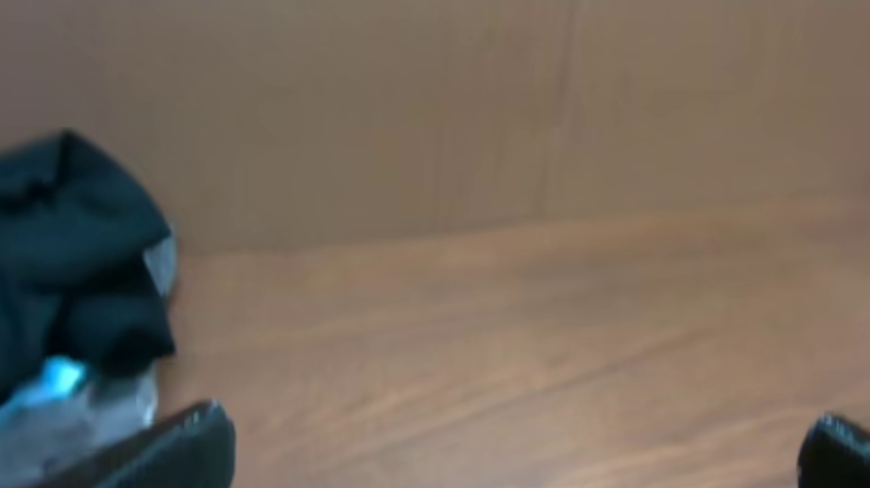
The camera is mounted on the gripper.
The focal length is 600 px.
lateral correction for the shirt @ (32, 260): 0.297 m left.
the shirt @ (32, 260) z-depth: 0.359 m.
